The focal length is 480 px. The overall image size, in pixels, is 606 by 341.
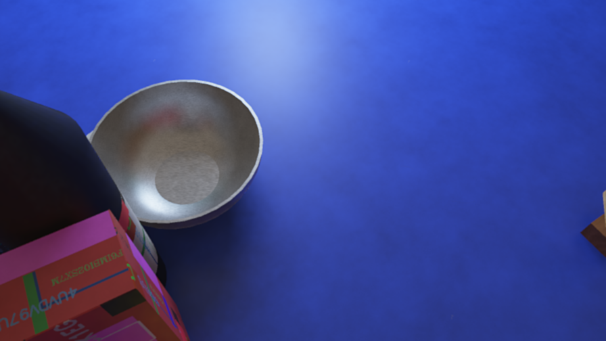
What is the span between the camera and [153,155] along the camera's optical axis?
588mm

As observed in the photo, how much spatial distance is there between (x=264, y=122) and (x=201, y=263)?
203mm

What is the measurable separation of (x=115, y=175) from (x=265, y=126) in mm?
191

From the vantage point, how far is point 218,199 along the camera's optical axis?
55.5cm

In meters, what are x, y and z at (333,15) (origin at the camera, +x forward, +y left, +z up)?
(0.740, -0.047, 0.239)

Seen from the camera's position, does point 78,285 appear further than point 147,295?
No

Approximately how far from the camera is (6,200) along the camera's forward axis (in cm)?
28.5

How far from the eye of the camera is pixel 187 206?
0.553 meters

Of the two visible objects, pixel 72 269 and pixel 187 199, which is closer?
pixel 72 269

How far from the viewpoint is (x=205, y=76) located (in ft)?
2.193

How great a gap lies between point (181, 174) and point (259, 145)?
0.366ft

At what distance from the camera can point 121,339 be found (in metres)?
0.337

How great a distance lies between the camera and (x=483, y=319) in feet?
1.611

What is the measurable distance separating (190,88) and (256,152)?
0.118 meters

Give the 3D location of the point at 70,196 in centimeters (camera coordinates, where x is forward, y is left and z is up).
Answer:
(30.8, 14.9, -1.7)

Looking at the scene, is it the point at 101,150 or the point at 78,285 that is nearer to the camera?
the point at 78,285

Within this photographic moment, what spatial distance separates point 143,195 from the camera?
0.555 metres
